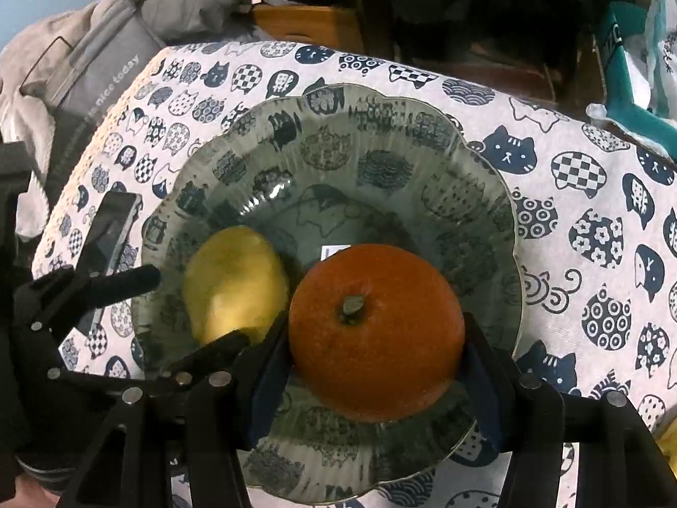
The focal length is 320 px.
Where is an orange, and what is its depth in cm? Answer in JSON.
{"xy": [376, 331], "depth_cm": 8.8}
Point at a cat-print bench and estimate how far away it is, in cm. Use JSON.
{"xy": [643, 267], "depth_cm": 14.8}
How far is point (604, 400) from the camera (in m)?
0.061
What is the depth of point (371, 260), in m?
0.103
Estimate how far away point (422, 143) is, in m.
0.208
